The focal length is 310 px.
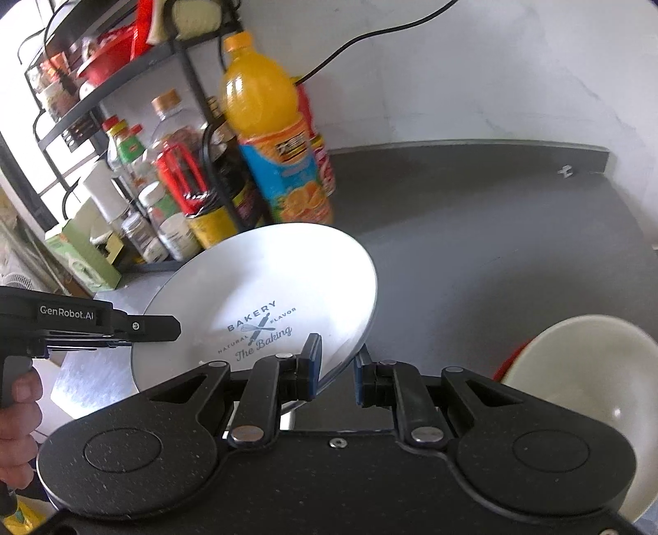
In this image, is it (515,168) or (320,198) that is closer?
(320,198)

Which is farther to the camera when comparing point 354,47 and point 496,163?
point 496,163

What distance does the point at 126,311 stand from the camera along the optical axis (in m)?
0.443

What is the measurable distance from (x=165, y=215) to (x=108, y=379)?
27.5 centimetres

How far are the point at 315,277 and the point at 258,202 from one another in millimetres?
259

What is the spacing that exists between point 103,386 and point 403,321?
1.476 ft

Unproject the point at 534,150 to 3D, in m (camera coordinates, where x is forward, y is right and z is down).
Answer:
(0.407, 0.332, -0.205)

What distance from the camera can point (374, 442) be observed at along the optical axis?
55mm

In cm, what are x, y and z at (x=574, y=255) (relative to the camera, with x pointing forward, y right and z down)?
(31.0, 31.0, -2.2)

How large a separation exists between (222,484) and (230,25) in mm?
485

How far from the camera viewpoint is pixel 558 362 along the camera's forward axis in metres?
0.176

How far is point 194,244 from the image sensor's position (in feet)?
1.516

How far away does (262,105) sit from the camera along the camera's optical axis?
0.925ft

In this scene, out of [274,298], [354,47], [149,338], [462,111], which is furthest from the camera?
[462,111]

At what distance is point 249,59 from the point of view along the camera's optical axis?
0.849 feet

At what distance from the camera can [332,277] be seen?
0.189 m

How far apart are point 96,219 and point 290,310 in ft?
1.937

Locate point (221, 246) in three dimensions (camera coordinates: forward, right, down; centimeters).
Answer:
(22.3, -8.8, -2.0)

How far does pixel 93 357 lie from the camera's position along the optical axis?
0.393 m

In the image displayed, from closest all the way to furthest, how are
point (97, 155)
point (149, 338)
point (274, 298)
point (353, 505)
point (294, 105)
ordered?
point (353, 505)
point (149, 338)
point (274, 298)
point (294, 105)
point (97, 155)

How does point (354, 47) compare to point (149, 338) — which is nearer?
point (149, 338)

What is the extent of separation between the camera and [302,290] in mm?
196

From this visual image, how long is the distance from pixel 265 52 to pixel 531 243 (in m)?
0.472
